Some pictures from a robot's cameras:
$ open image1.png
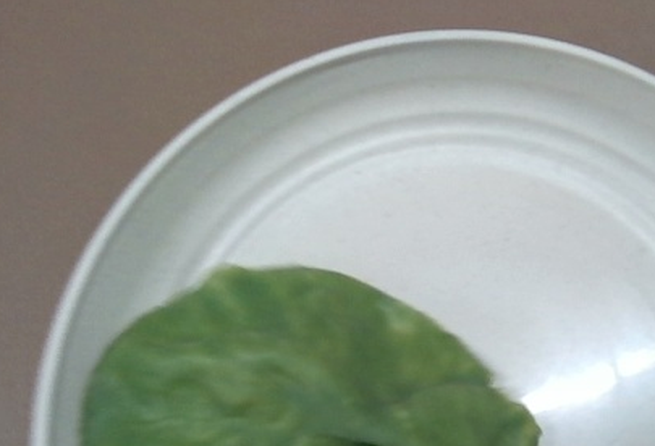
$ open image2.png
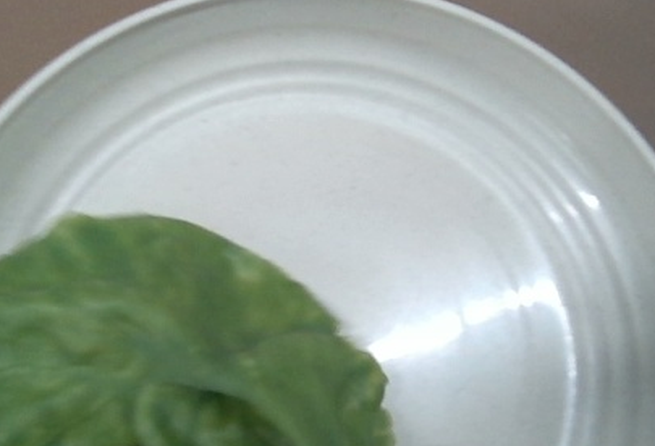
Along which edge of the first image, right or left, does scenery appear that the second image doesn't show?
left
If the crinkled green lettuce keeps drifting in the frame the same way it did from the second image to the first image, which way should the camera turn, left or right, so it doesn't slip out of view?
right
